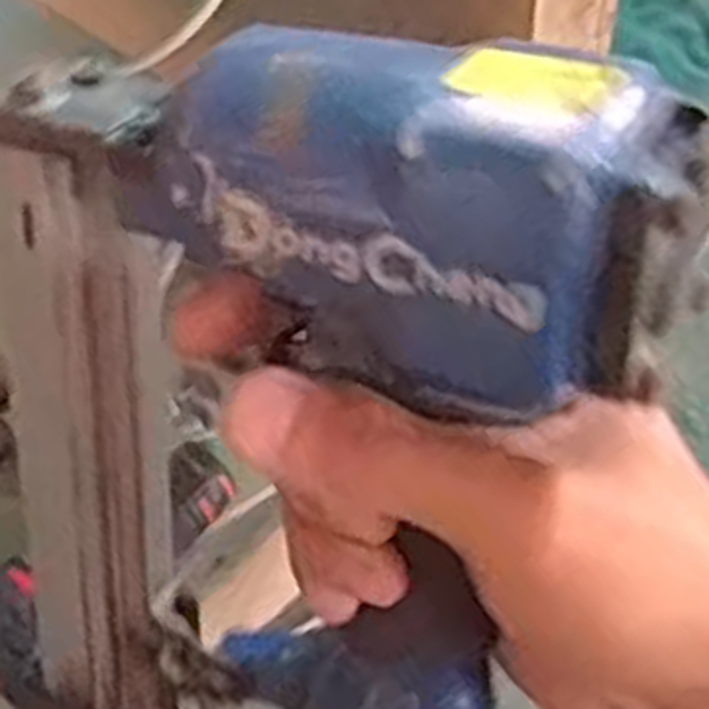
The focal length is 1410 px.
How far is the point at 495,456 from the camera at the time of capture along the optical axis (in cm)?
27.4

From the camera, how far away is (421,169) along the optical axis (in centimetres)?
24.7

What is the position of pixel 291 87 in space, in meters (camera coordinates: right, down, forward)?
(-0.012, -0.050, 0.261)

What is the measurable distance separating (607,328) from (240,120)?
0.257 ft

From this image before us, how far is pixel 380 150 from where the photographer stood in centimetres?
24.9

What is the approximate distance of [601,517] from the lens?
28.0 cm

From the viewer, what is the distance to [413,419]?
0.921 ft

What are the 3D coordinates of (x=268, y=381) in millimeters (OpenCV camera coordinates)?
(-17, 5, 281)

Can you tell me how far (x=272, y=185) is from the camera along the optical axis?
0.262 metres

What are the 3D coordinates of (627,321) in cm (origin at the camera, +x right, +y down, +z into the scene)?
(4.8, -0.6, 25.0)

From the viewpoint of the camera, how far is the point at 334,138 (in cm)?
25.4

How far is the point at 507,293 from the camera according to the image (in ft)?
0.817

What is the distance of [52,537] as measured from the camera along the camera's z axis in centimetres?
37.2
